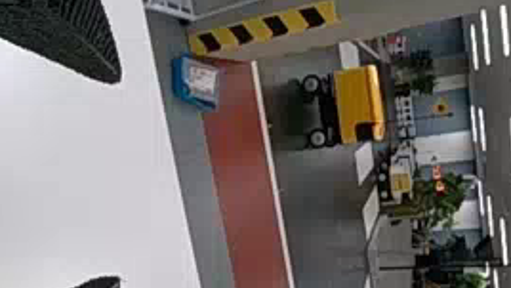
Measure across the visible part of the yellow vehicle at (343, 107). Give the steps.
Physical size ≈ 68.1 cm
Opposite edges: (339, 71), (348, 141)
Apparent size = √((348 − 339)² + (141 − 71)²) = 71 px
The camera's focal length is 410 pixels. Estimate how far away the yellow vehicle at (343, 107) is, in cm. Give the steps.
Depth = focal length × physical size / apparent size = 410 × 68.1 / 71 = 393.3 cm
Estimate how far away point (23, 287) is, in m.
0.37
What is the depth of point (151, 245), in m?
0.53
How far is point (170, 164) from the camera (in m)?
0.58
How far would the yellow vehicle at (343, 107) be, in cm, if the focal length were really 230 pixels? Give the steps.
Depth = focal length × physical size / apparent size = 230 × 68.1 / 71 = 220.6 cm
